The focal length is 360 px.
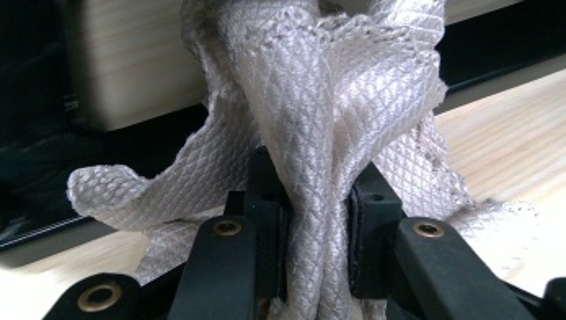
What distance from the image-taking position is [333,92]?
0.079 meters

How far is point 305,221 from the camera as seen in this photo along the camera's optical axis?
76mm

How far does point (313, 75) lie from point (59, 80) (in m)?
0.116

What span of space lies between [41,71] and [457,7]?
17.9 cm

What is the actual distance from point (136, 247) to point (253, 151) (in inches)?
1.58

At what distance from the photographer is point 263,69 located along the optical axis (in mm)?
73

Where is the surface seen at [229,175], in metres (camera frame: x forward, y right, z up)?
(0.095, -0.014, -0.004)

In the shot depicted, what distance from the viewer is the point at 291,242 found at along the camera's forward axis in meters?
0.078

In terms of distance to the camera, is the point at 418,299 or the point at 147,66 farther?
the point at 147,66

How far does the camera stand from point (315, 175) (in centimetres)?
7.6

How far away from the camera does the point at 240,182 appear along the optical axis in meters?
0.097

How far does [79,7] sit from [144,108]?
0.230 feet

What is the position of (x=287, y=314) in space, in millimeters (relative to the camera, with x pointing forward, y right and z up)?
(78, 1, -34)

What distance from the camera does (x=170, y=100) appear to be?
0.444ft

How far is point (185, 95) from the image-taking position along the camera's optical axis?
136 millimetres

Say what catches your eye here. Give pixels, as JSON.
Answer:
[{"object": "bunched white mesh cloth", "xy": [328, 124]}]

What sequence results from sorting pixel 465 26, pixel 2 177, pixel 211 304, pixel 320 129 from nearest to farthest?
1. pixel 211 304
2. pixel 320 129
3. pixel 2 177
4. pixel 465 26

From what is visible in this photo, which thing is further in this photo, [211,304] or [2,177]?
[2,177]
